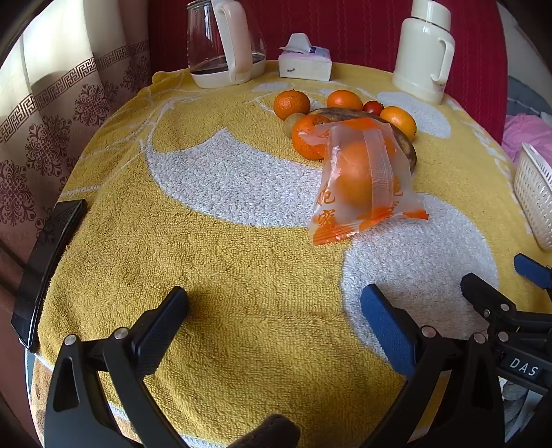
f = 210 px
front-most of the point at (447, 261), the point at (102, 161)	the point at (447, 261)
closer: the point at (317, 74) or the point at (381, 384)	the point at (381, 384)
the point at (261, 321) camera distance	10.3 centimetres
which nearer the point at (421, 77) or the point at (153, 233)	the point at (153, 233)
